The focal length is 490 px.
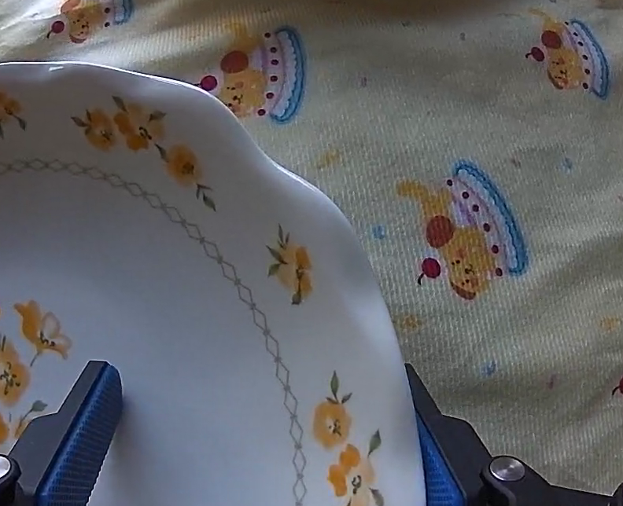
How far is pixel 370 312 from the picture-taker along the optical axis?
93 millimetres

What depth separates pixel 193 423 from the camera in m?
0.111

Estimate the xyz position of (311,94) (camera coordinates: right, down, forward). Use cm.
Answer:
(0.1, -5.0, 14.8)

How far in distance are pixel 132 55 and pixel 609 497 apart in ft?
0.614

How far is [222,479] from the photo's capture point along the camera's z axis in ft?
0.349

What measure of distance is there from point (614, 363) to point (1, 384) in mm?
184

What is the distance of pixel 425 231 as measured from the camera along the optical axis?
13.7 centimetres

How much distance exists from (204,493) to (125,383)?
1.38 inches

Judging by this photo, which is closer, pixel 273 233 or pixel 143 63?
pixel 273 233

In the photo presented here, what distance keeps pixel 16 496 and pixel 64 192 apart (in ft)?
0.284

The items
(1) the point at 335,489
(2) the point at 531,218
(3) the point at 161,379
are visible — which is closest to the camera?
(1) the point at 335,489

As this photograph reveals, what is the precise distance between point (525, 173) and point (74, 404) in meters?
0.140

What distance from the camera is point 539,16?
6.20 inches

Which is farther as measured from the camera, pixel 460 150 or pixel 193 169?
pixel 460 150

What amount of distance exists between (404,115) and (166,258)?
84mm

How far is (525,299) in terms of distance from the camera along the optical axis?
0.131 m

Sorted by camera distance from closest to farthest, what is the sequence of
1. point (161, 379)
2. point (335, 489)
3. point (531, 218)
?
point (335, 489) < point (161, 379) < point (531, 218)

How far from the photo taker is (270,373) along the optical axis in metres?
0.108

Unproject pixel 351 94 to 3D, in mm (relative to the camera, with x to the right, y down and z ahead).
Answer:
(13, -50, 148)

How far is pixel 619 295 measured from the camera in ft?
0.429

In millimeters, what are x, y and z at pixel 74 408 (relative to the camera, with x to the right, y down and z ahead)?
(-49, 33, 89)

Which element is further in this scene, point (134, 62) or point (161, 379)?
point (134, 62)

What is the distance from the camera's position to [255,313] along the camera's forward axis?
0.110 m
